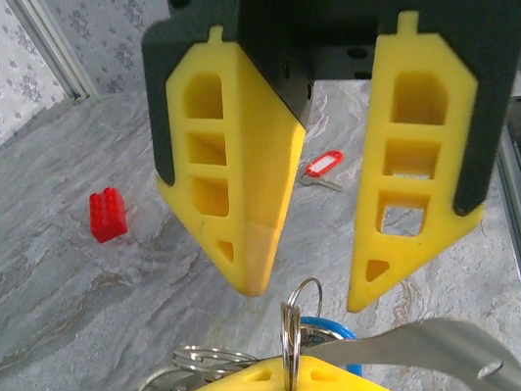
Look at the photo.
What distance separates the red block near (107, 210) from the camera (centimetres)?
Answer:
40.9 cm
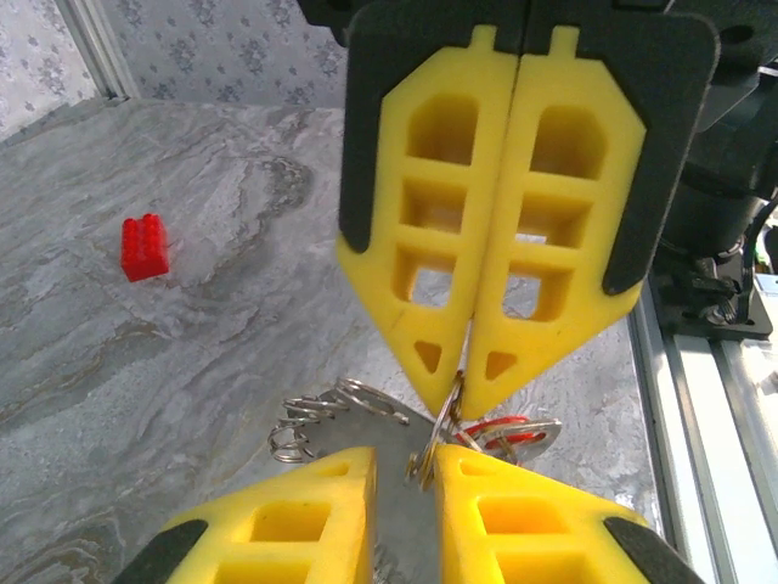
What distance separates the silver strip near (687, 520) from the camera (centimetres)?
Answer:
24.1 cm
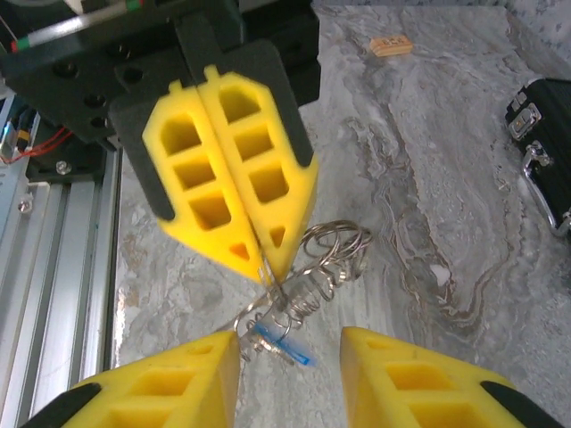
What distance separates the black case near (538, 116) from the camera (centimetres)?
Answer:
40.1 cm
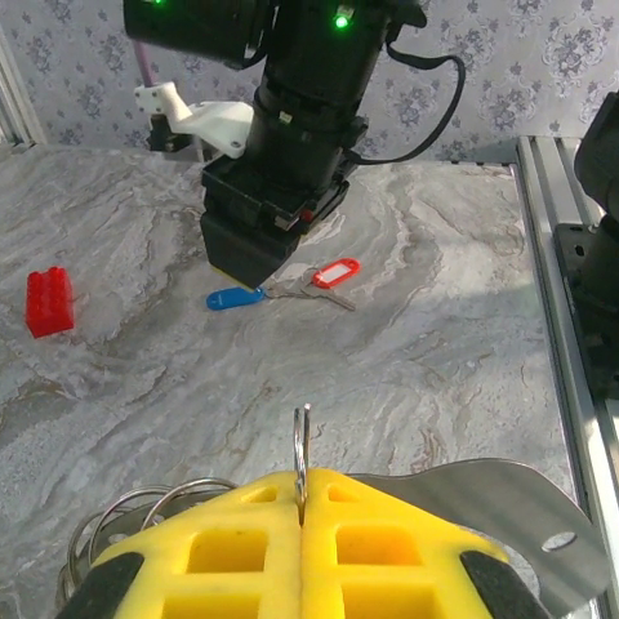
What distance separates the red block near (48, 289) from the camera (centimetres)?
Answer:
41.7 cm
